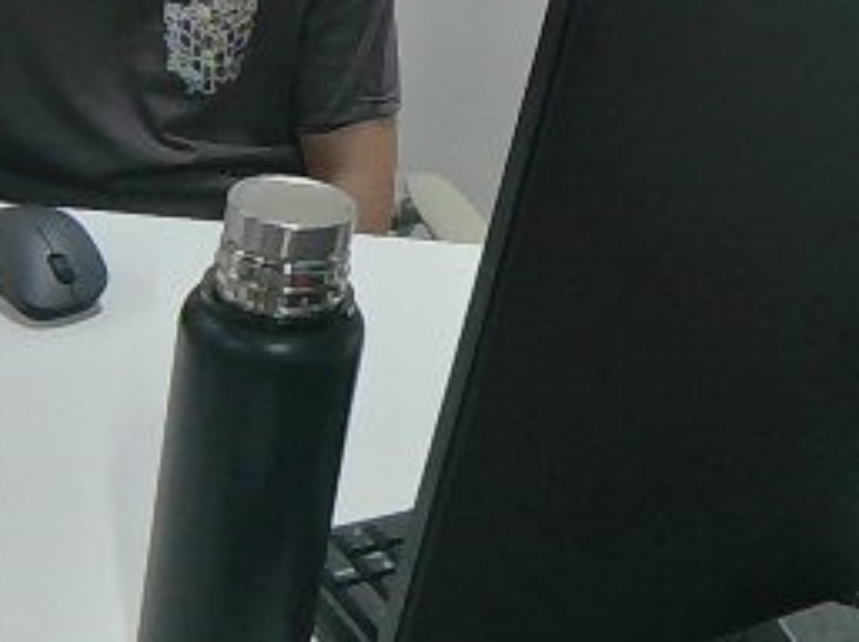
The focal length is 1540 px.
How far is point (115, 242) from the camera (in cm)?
100.1
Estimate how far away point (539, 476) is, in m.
0.456
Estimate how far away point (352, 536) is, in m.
0.744
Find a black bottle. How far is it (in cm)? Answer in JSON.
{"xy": [269, 329], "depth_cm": 57.5}
